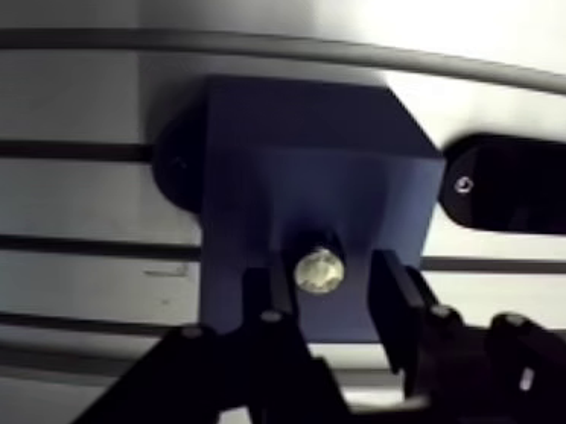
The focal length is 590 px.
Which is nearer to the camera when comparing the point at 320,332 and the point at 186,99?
the point at 320,332

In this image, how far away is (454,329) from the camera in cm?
13.1

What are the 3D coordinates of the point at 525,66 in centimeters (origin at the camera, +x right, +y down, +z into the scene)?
(10.8, -6.4, 23.7)

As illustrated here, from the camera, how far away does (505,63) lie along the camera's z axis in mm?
236

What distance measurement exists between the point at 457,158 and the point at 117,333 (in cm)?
19.1

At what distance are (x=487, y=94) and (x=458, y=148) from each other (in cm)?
2.7

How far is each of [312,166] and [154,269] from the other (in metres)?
0.128

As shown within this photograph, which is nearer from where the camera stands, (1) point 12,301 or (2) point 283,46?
(2) point 283,46

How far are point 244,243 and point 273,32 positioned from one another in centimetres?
8.9

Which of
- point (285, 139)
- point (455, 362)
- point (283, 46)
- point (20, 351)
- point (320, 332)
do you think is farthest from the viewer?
point (20, 351)

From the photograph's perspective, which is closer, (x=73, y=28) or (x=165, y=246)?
(x=73, y=28)

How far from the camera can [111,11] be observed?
21.1 centimetres

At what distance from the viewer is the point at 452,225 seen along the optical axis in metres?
0.276

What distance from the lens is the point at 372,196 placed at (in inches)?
7.17

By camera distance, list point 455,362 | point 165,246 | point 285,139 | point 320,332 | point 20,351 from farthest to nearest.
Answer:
point 20,351 > point 165,246 > point 320,332 > point 285,139 > point 455,362

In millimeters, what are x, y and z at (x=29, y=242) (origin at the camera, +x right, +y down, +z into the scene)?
(-123, 15, 265)

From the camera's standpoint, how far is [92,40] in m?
0.222

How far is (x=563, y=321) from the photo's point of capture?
1.047ft

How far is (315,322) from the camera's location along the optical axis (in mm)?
203

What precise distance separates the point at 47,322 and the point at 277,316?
0.200 m

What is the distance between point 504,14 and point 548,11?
0.022m

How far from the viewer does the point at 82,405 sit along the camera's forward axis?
30.0 cm

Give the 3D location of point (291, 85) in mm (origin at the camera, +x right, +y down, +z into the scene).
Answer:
(4, -49, 223)
